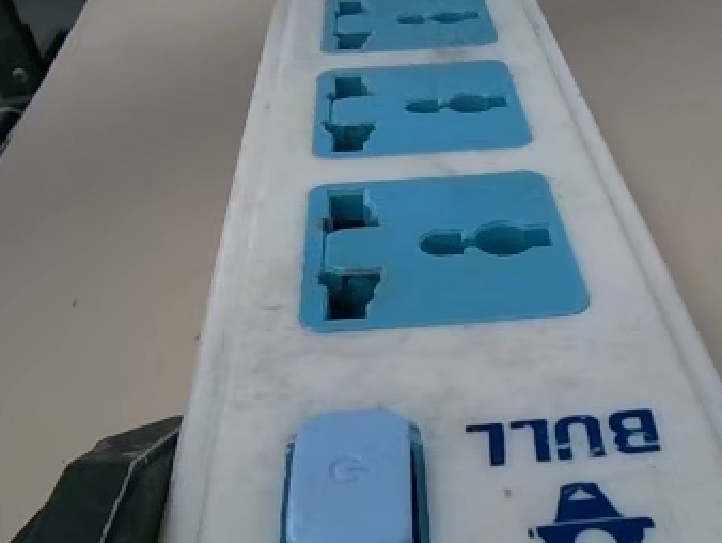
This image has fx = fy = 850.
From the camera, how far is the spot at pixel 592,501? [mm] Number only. 70
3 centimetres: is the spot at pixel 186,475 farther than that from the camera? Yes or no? Yes.
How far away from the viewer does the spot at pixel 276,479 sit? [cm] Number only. 7.5
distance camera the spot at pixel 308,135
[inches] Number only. 5.4
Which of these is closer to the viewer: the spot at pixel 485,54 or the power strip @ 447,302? power strip @ 447,302
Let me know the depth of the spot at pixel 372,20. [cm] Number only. 18.0
